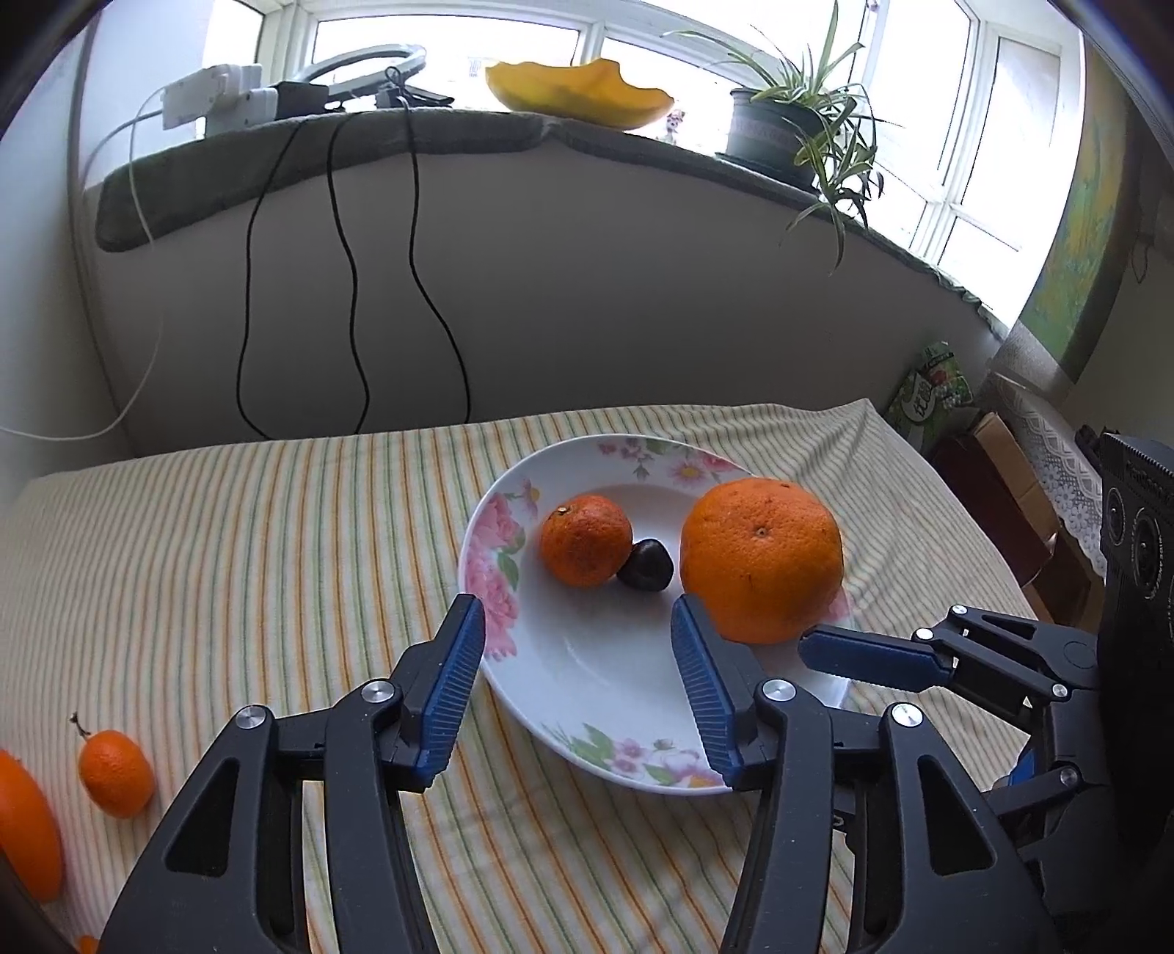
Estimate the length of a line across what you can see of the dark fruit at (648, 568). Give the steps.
Physical size ≈ 2.3 cm
Endpoints: (636, 590), (662, 544)
Size in pixels = √((662 - 636)² + (590 - 544)²) = 53 px
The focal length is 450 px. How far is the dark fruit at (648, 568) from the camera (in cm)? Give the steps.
Depth = focal length · physical size / size in pixels = 450 · 2.3 / 53 = 19.5 cm
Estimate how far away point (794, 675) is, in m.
0.17
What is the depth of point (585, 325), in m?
0.43
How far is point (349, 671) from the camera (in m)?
0.15
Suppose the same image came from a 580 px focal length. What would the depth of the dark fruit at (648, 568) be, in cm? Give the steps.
Depth = focal length · physical size / size in pixels = 580 · 2.3 / 53 = 25.2 cm
